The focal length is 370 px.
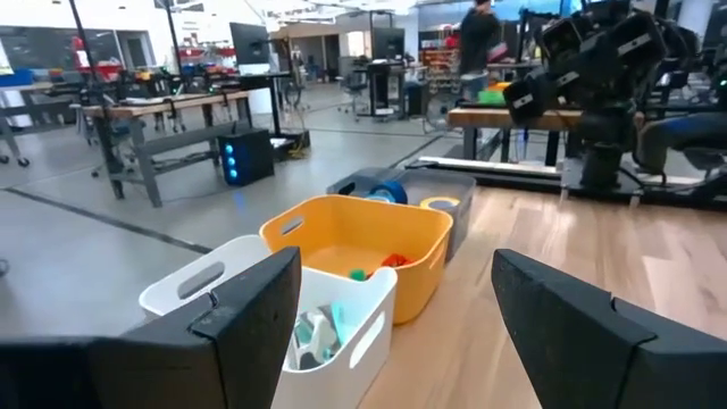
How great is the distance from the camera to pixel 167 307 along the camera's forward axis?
0.333 metres

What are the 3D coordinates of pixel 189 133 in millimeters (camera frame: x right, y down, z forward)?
(-1641, -689, 3394)

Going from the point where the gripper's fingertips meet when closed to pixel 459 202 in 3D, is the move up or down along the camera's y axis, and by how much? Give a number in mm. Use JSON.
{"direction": "up", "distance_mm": 26}

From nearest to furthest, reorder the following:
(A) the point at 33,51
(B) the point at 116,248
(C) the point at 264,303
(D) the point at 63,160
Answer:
(C) the point at 264,303
(B) the point at 116,248
(A) the point at 33,51
(D) the point at 63,160

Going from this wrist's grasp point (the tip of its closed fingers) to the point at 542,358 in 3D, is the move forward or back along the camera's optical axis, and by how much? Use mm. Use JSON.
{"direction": "back", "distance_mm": 28}

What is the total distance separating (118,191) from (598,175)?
3.961m

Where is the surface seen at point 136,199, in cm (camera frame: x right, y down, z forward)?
(-214.6, -7.8, 341.8)

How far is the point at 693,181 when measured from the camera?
65.6 cm

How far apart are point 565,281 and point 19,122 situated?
6.740 m

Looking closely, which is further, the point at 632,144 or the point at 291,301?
the point at 632,144

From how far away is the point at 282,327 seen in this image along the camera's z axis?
9.0cm

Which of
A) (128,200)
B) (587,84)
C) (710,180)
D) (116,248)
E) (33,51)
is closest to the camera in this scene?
(587,84)

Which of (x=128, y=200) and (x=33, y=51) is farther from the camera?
(x=33, y=51)

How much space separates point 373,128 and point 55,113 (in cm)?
445.5

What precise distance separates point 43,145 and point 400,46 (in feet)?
17.034

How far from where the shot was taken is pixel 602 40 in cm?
44.5

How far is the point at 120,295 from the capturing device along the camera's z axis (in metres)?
1.958

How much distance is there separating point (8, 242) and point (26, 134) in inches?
136.46

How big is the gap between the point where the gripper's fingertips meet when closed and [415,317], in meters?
0.301

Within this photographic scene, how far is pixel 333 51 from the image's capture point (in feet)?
17.696

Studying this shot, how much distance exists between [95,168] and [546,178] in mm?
4914

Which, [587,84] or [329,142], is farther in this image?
[329,142]

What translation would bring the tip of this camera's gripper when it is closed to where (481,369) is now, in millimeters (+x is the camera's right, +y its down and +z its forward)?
(91, 123, 212)

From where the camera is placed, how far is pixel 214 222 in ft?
9.359

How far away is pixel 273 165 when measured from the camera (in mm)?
3858

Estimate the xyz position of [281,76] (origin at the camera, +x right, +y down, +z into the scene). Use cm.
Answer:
(-99.2, -153.0, 428.4)

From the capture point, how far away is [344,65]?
5.398 m
